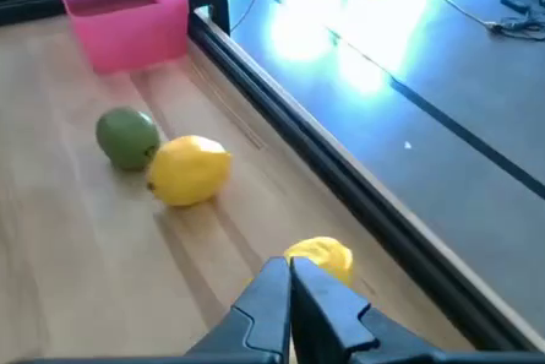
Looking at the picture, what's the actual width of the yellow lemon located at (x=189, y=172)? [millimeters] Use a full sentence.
The span of the yellow lemon located at (x=189, y=172) from edge to edge is 61 mm.
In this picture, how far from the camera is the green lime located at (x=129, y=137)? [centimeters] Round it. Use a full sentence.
The camera sees the green lime located at (x=129, y=137) at a depth of 32 cm.
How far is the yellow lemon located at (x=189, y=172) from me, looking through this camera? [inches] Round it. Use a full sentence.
From the lens, the yellow lemon located at (x=189, y=172) is about 11 in away.
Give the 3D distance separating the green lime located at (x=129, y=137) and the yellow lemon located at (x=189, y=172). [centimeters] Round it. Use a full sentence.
The green lime located at (x=129, y=137) and the yellow lemon located at (x=189, y=172) sit about 7 cm from each other.
